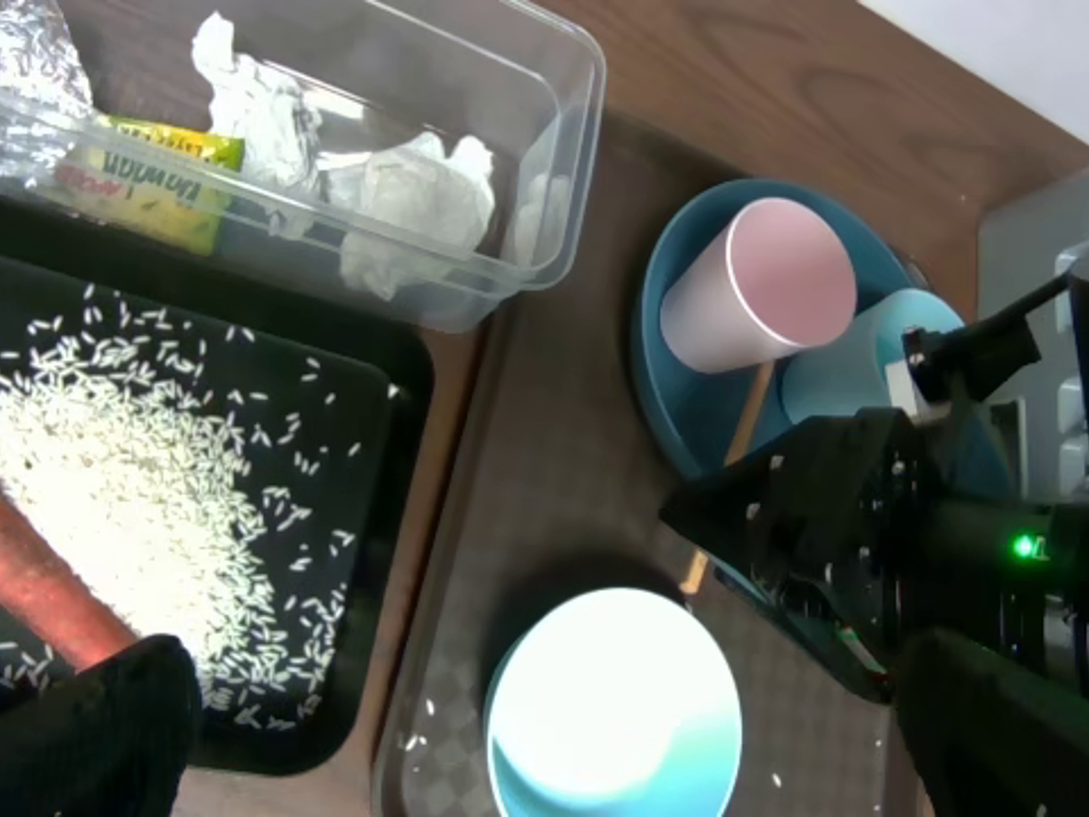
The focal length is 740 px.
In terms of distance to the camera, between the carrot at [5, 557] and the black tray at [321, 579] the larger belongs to the black tray.
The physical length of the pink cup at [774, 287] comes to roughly 9.8 centimetres.
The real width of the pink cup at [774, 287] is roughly 6.8 centimetres.
